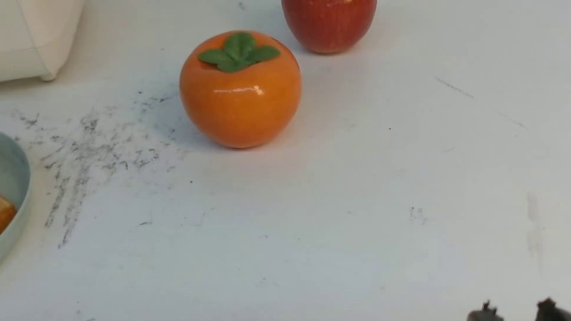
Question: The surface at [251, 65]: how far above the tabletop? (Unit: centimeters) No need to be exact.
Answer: 6

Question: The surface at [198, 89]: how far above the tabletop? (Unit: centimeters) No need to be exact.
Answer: 5

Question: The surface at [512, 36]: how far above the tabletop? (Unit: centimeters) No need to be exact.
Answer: 0

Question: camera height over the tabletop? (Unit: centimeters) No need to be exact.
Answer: 22

